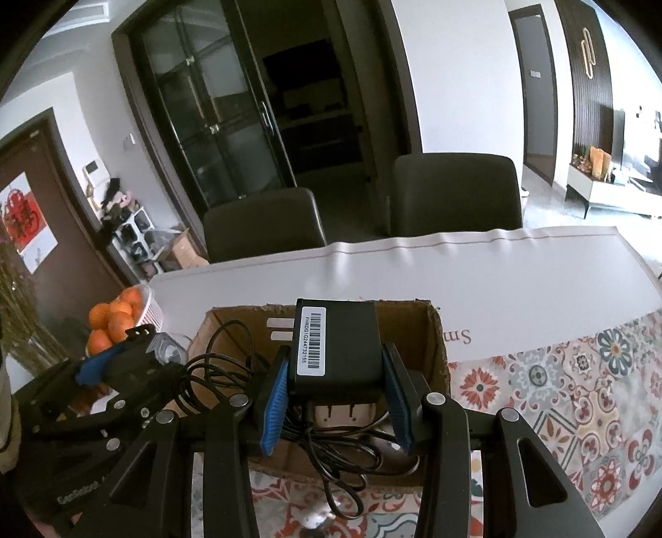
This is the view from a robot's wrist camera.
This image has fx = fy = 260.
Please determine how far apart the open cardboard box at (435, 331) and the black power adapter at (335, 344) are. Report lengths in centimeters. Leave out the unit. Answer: 11.0
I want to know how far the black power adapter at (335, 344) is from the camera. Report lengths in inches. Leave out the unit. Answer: 4.3
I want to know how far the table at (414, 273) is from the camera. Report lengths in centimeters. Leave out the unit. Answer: 44.1
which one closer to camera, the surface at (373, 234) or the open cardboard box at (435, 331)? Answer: open cardboard box at (435, 331)
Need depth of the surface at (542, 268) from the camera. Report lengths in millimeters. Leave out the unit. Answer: 363
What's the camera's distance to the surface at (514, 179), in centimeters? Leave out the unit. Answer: 53.5
